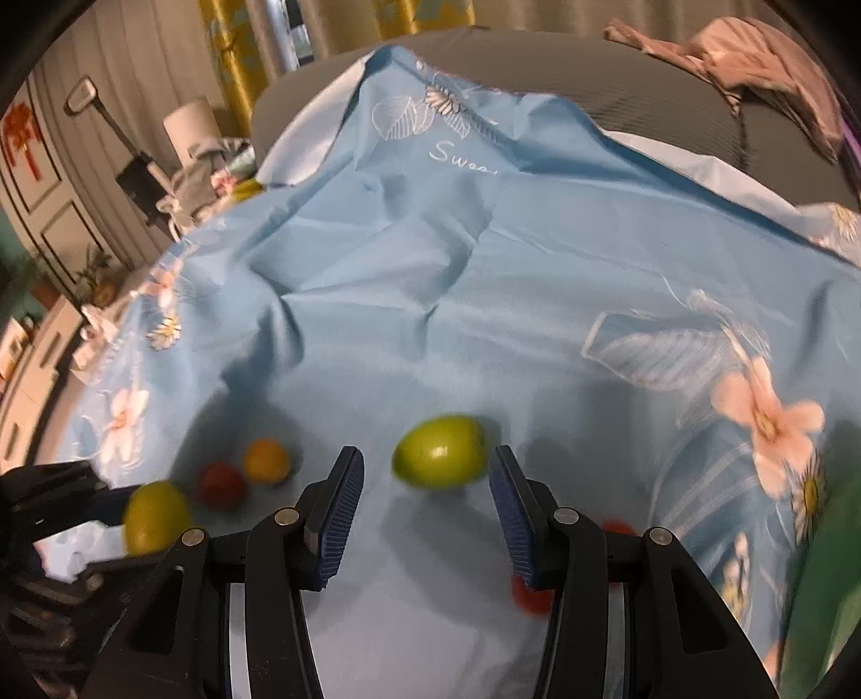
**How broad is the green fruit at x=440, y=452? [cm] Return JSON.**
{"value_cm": 4.0}

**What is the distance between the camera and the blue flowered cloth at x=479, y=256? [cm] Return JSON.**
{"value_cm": 22.5}

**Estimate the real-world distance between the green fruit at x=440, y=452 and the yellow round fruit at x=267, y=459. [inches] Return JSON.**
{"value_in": 3.6}

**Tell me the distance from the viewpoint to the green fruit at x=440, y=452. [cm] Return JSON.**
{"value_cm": 13.1}

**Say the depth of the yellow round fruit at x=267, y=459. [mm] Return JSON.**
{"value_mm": 151}

